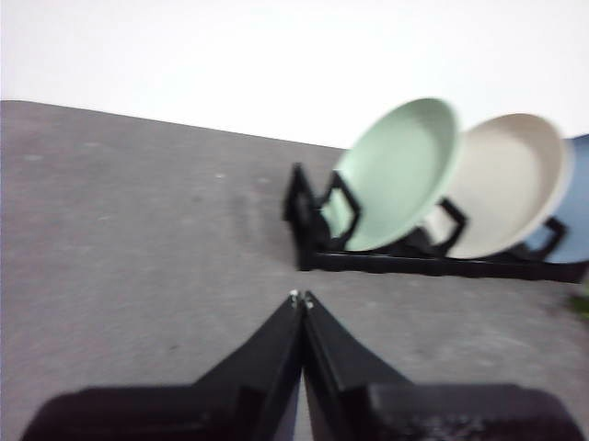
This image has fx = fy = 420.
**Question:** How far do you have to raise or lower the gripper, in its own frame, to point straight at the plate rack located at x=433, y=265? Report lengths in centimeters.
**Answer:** down 15.3

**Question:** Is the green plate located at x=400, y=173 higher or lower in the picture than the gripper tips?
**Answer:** Higher

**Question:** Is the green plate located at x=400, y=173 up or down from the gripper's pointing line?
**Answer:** down

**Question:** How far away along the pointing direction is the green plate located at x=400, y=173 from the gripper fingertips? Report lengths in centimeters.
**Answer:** 36.4

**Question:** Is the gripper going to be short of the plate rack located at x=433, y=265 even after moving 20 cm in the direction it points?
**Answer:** Yes

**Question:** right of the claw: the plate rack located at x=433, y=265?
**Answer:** Yes

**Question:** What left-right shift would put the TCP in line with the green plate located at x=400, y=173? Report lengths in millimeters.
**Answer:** right 117

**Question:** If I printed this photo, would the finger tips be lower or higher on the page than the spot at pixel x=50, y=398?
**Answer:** Higher

